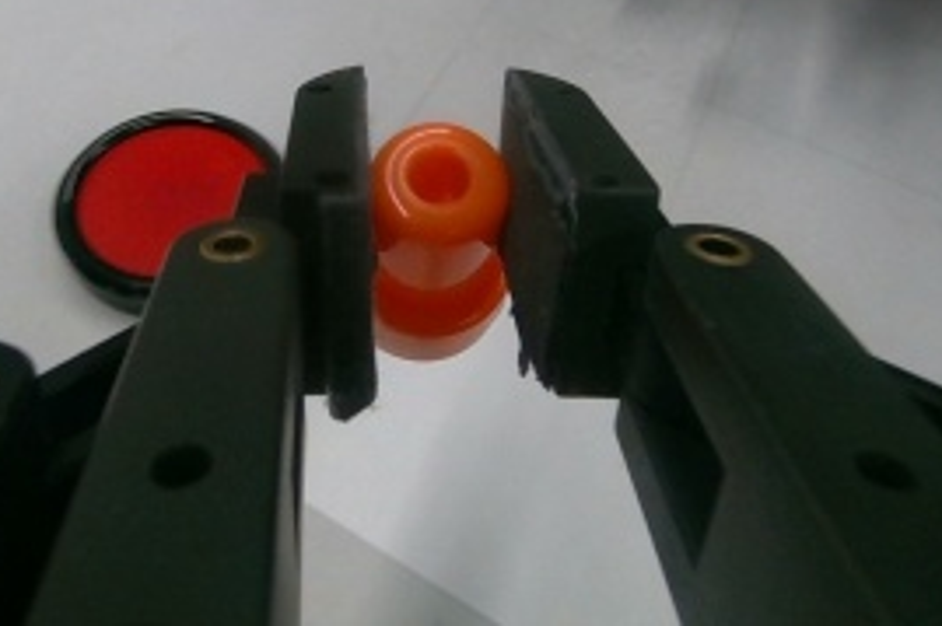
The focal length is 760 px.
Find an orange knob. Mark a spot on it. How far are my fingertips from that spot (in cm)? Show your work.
Where the fingertips would meet: at (415, 173), depth ~ 10.8 cm
Orange knob: at (439, 187), depth ~ 10.7 cm
Forward = object depth - fingertip depth = 10.7 - 10.8 = -0.1 cm
Right of the fingertips ~ 0.3 cm
Down from the fingertips ~ 0.2 cm
Total distance = sqrt(forward**2 + right**2 + down**2) = sqrt((-0.1)**2 + 0.3**2 + 0.2**2) = 0.4 cm
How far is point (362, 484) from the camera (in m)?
0.189
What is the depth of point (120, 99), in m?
0.259
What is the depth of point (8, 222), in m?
0.227
